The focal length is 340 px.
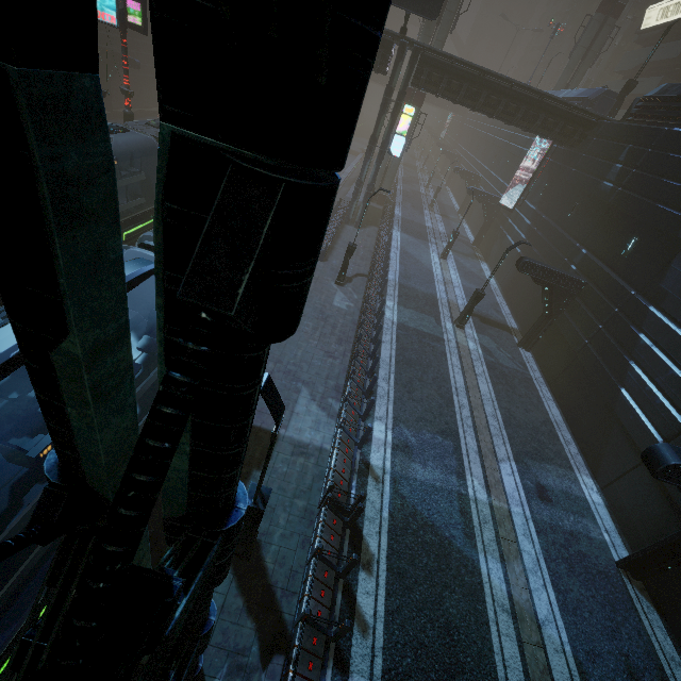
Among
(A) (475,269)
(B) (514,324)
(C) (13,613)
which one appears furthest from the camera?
(A) (475,269)

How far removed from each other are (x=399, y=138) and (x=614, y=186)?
13.6 m

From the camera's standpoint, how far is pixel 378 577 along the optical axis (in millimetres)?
8609

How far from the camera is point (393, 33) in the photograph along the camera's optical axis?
2009 centimetres

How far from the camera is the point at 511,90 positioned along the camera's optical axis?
2131 cm

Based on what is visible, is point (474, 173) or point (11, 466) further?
point (474, 173)

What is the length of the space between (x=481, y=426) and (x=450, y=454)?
2.55 meters

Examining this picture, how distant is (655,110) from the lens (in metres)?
17.7

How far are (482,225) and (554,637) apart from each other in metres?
32.7

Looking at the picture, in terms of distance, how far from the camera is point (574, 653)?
861 cm

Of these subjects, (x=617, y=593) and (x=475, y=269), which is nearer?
(x=617, y=593)

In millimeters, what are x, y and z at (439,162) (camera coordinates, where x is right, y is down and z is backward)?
(23083, -41352, -79000)

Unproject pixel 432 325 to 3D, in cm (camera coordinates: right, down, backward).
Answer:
(528, -89, -1955)

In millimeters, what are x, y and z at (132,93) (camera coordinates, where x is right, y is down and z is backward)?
(-11971, -14236, -19594)

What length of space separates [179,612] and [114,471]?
111 centimetres

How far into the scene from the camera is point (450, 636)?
26.6ft

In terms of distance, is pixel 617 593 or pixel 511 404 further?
pixel 511 404

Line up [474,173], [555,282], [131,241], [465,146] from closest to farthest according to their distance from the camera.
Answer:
[131,241] → [555,282] → [474,173] → [465,146]

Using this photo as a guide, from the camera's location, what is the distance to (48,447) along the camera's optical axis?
4500 millimetres

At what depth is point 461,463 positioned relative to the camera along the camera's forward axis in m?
12.3

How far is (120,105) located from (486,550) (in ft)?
156

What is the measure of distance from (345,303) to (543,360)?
1172 centimetres

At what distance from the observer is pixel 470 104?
22.6 m
